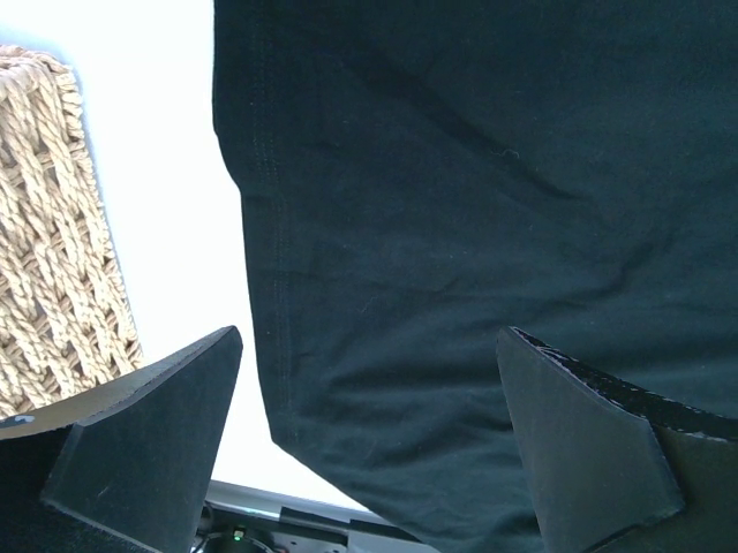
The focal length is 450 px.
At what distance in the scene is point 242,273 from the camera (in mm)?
244

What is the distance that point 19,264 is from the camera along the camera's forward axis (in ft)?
0.593

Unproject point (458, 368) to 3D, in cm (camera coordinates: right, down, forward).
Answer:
(5.0, 4.8, 26.0)

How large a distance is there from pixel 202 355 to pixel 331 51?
125mm

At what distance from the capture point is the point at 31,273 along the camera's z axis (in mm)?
190

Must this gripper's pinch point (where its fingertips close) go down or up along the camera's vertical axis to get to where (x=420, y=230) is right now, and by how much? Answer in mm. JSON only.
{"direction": "up", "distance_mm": 42}

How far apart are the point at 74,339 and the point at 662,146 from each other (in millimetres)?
278

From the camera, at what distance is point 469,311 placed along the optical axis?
9.32 inches

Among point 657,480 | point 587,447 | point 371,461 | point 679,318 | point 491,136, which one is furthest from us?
point 371,461

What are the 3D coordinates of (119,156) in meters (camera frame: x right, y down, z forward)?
(-0.119, -0.060, 0.211)

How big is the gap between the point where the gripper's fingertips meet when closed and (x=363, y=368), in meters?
0.127

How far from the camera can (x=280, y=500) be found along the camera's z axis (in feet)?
1.283

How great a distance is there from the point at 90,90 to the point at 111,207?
0.058 meters

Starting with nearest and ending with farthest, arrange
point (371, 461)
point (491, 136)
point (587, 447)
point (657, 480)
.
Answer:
point (657, 480)
point (587, 447)
point (491, 136)
point (371, 461)

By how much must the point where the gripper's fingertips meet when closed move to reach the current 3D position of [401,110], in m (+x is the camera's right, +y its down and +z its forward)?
(0.014, -0.087, 0.033)

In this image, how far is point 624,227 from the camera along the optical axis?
0.651ft

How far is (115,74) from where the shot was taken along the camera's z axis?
18.9 centimetres

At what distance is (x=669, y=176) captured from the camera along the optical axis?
0.183 m

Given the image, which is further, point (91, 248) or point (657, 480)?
point (91, 248)

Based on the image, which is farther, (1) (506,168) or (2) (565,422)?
(1) (506,168)

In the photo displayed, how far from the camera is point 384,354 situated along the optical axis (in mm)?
263

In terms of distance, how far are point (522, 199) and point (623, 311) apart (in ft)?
0.268

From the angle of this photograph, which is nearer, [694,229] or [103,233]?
[694,229]

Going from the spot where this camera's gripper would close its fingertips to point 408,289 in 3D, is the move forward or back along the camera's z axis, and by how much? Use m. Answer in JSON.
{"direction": "forward", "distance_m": 0.085}

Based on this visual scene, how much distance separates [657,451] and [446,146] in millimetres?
148

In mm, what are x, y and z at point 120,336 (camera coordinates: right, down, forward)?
(-146, 31, 262)

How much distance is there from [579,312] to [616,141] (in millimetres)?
87
